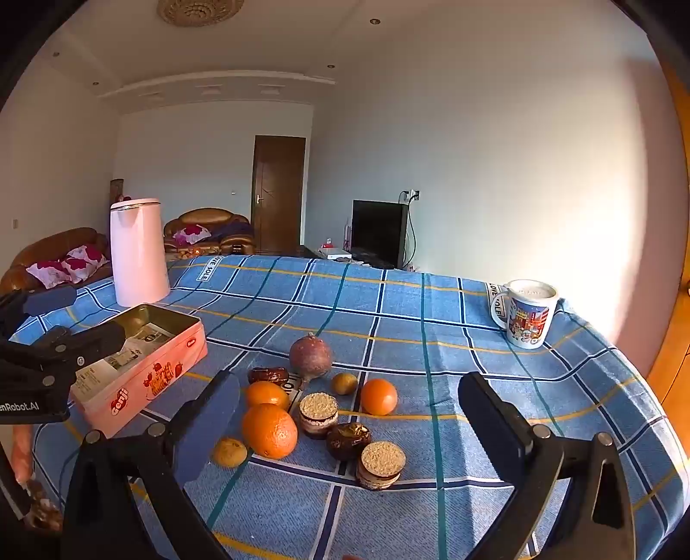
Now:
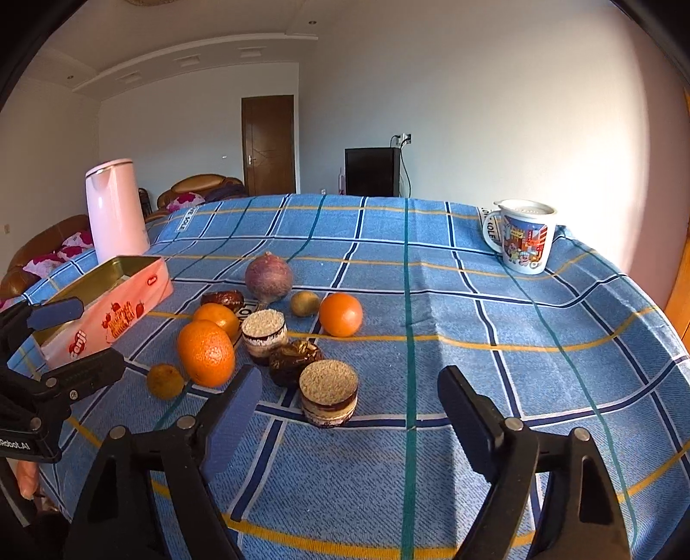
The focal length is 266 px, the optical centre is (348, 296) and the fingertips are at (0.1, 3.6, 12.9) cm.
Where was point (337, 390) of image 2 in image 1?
[391, 465]
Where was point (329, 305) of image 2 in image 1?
[370, 390]
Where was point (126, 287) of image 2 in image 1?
[167, 348]
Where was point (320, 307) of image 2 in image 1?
[359, 389]
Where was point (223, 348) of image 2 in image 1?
[292, 431]
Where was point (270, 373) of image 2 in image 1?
[328, 448]
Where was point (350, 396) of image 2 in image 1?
[401, 469]
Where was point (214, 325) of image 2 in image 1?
[282, 410]
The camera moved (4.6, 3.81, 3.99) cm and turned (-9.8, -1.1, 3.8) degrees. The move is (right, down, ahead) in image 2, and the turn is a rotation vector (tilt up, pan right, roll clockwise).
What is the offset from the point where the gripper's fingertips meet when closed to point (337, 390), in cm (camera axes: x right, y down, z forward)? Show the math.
In image 1: (391, 465)
Lens distortion: too large to triangulate
Depth ≈ 13.4 cm
Right of the camera ≈ -0.6 cm
Down from the camera ≈ 4.9 cm
Offset = (right, down, depth) − fingertips = (-0.6, 4.9, 13.4) − (0.1, 3.6, 12.9) = (-0.7, 1.3, 0.5) cm
If I closed now, would that point be between the fingertips? maybe
